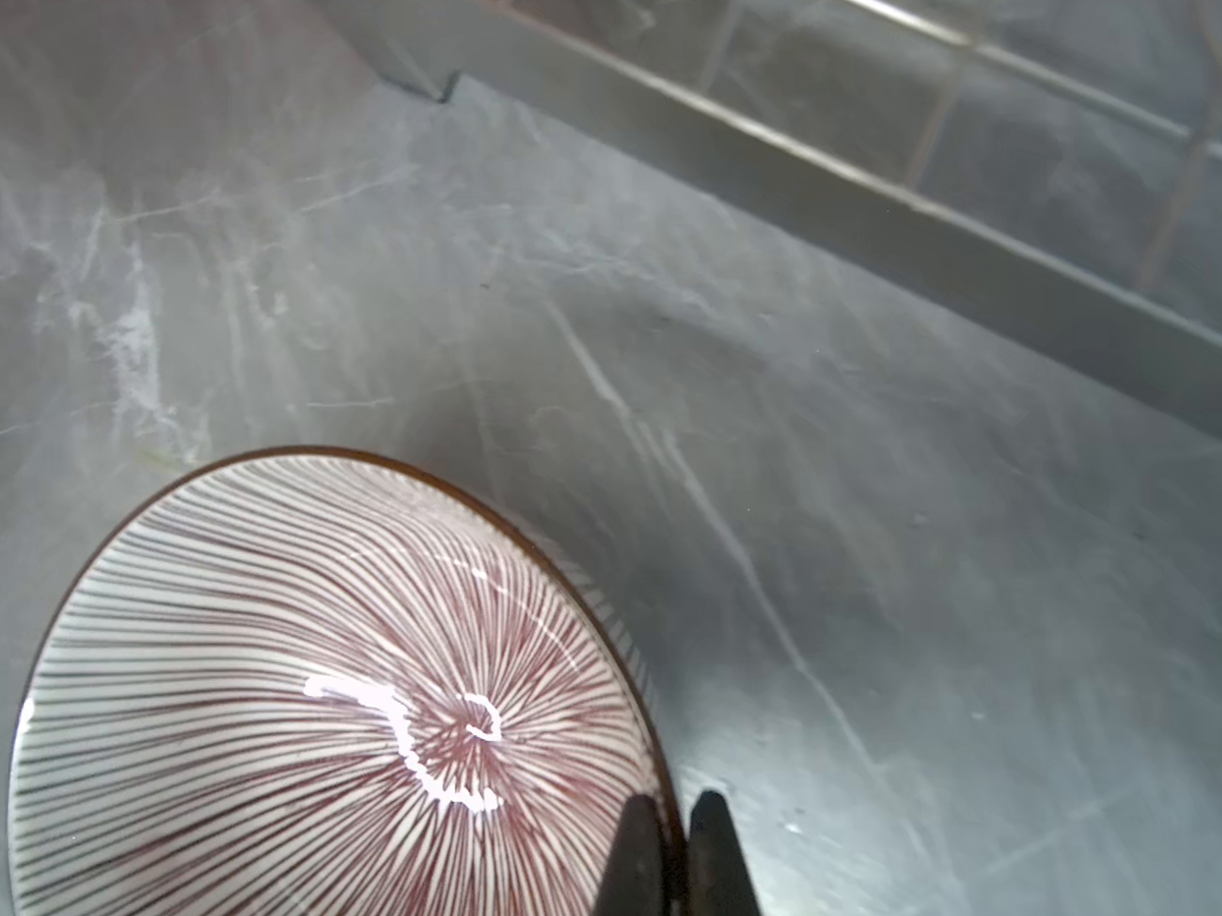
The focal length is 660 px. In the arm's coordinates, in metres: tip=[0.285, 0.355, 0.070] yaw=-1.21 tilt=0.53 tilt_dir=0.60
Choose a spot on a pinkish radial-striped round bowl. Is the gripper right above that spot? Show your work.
Pinkish radial-striped round bowl: at (336, 751)
Spot straight below the gripper: (717, 704)
Gap right in the image ~ -0.078 m
Gap up in the image ~ -0.006 m
Image right, in the arm's axes = (cos(yaw), sin(yaw)) = (cos(-1.21), sin(-1.21)) = (0.353, -0.936)
Image up, in the arm's axes = (-sin(yaw), cos(yaw)) = (0.936, 0.353)
Move = gap right * image right + gap up * image up = -0.078 * (0.353, -0.936) + (-0.006) * (0.936, 0.353) = (-0.033, 0.071) m
New position = tip + move = (0.285, 0.355) + (-0.033, 0.071) = (0.252, 0.426) m
Length of the move = sqrt((-0.033)**2 + 0.071**2) = 0.078 m
Lined up (within 0.02 m)? 0.078 >= 0.02, so no
